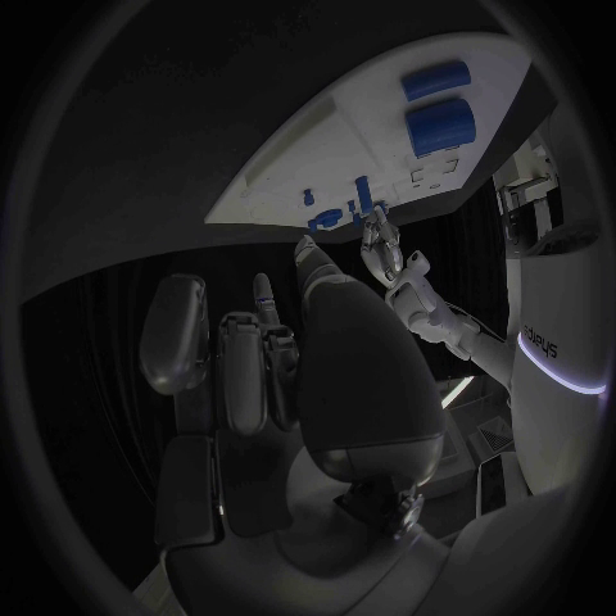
### From this vantage point, how far off is the surface at (x=307, y=181)?
17.9 centimeters

### I'd like to know the distance between the surface at (x=371, y=170) and the surface at (x=247, y=131).
14.7 centimeters

### Kindly provide the distance between the surface at (x=247, y=127) and the surface at (x=433, y=223).
154.3 centimeters

### farther from camera: the surface at (x=371, y=170) or the surface at (x=182, y=154)?
The surface at (x=371, y=170)

### the depth at the surface at (x=247, y=127)?
10.7 centimeters

